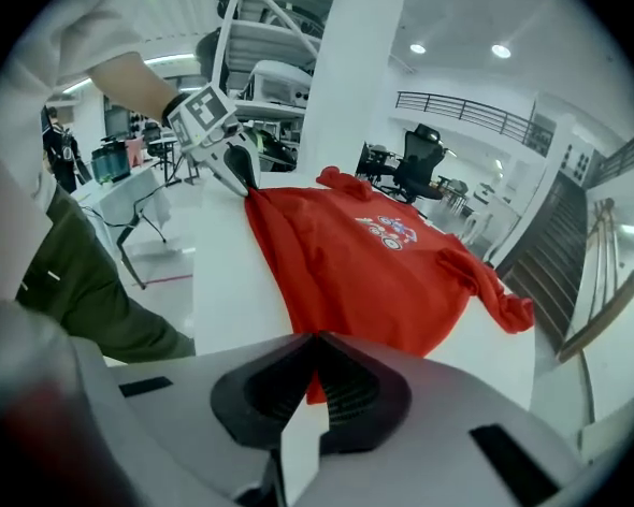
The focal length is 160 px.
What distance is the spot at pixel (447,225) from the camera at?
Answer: 221.8 cm
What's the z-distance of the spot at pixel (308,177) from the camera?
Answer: 54.5 cm
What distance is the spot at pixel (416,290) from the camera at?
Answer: 19.1 cm
